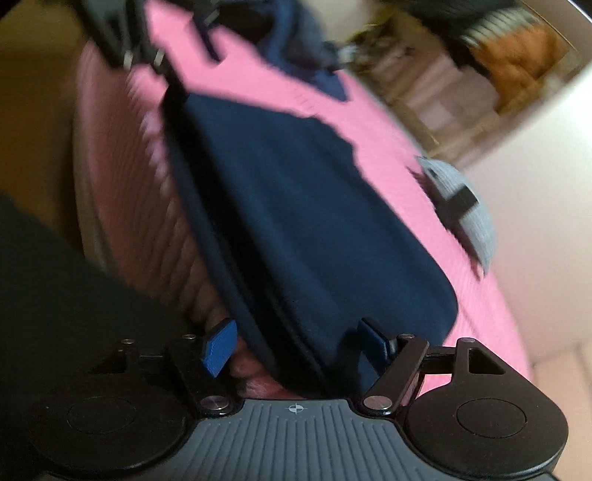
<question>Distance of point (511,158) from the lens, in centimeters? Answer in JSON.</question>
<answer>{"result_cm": 118.3}</answer>
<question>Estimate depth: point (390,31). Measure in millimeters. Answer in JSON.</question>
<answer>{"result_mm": 1881}</answer>
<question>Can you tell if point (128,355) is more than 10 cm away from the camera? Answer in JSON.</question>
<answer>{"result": false}</answer>
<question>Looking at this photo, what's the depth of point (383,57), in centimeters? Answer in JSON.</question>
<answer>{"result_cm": 213.6}</answer>
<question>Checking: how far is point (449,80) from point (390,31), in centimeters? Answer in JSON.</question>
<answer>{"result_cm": 68.7}</answer>
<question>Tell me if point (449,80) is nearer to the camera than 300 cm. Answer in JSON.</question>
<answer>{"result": true}</answer>
